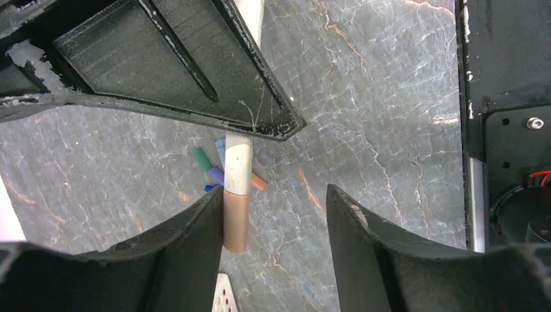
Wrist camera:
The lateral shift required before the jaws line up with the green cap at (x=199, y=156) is 98 mm to the left.
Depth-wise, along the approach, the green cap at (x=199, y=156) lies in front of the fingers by 145 mm.
